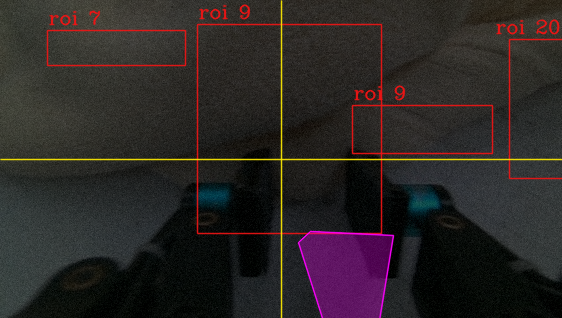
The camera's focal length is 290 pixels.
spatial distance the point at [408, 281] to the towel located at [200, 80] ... 9 centimeters.
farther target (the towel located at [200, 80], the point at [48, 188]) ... The point at [48, 188].
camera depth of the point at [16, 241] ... 11 centimeters.
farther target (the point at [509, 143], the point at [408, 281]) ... The point at [509, 143].
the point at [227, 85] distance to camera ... 8 centimeters.
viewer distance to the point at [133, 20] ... 9 centimeters.
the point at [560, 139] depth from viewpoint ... 12 centimeters.
